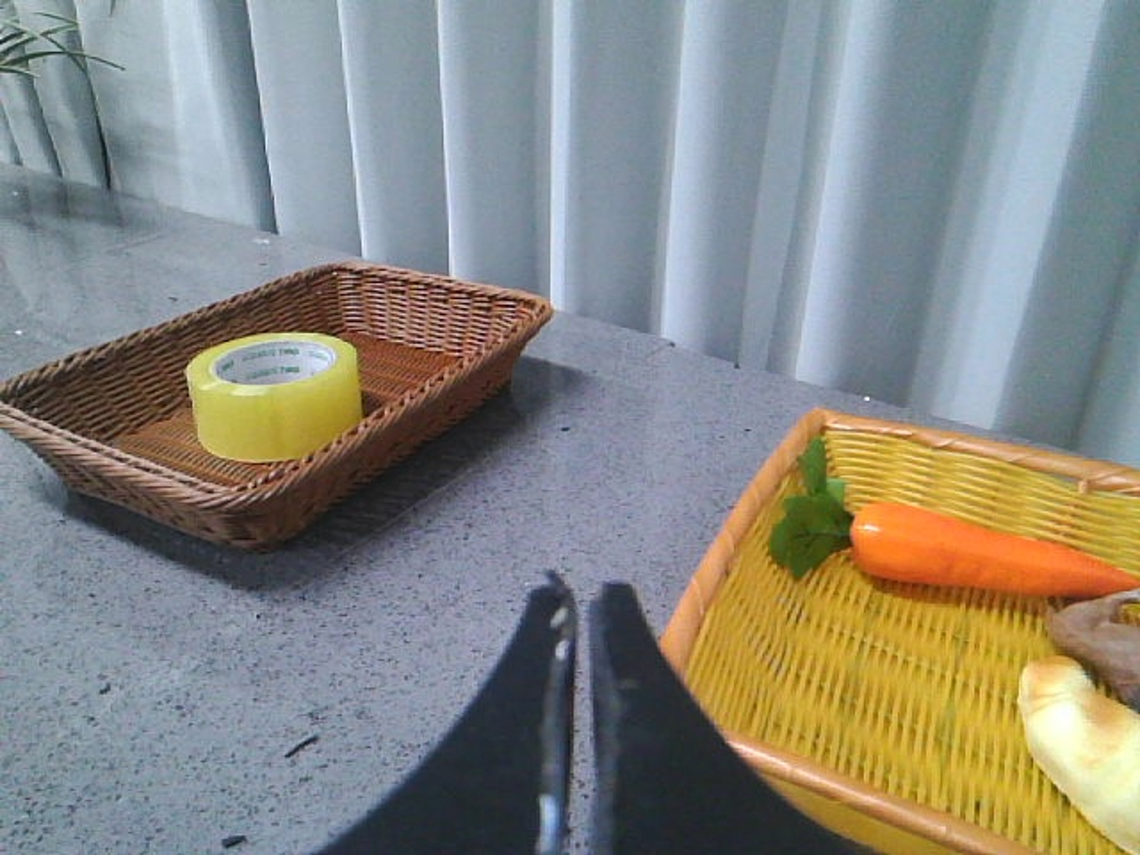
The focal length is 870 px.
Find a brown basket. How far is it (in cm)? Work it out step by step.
Location: (104, 414)
Endpoints: (70, 487), (550, 312)
Apparent size = √((550 − 70)² + (487 − 312)²) = 511 px
True size ≈ 34.1 cm
Depth = focal length × true size ÷ apparent size = 870 × 34.1 ÷ 511 = 58.1 cm
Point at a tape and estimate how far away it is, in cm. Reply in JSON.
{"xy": [275, 396], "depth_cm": 55.0}
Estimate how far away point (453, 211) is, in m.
0.894
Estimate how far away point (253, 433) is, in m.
0.558
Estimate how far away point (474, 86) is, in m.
0.839
